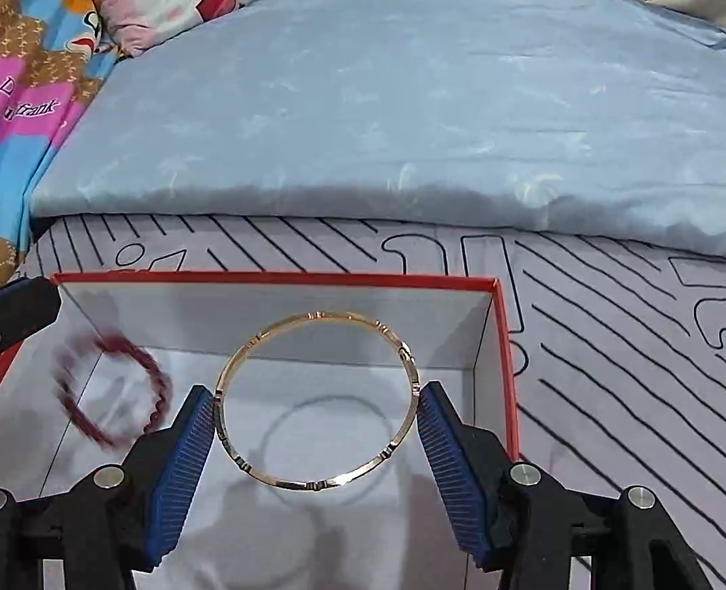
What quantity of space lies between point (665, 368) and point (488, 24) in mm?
545

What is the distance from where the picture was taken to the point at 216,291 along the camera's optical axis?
181mm

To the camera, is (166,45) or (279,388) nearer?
(279,388)

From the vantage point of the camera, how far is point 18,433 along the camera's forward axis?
157 millimetres

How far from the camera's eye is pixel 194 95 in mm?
404

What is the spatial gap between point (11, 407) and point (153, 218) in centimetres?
20.1

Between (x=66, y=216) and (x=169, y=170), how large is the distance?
15.0 centimetres

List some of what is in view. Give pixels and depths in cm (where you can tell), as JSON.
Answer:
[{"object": "dark red bead bracelet", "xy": [115, 394]}, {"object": "red box", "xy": [503, 368], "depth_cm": 13.7}, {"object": "gold bangle", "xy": [315, 401]}, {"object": "striped grey sheet", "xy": [654, 377], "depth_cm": 18.6}]

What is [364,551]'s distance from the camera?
152 mm

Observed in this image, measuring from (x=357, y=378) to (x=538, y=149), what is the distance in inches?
8.10

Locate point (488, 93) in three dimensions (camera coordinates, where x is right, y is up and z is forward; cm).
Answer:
(11.9, 18.2, 34.1)

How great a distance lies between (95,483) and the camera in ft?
0.200

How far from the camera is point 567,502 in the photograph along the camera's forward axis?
65 millimetres

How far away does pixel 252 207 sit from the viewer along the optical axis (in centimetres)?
28.4

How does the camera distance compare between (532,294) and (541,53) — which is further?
(541,53)

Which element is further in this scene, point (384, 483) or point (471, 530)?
point (384, 483)

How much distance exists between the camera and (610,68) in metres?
0.399

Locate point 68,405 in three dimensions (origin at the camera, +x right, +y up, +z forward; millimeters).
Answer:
(-171, -66, 196)
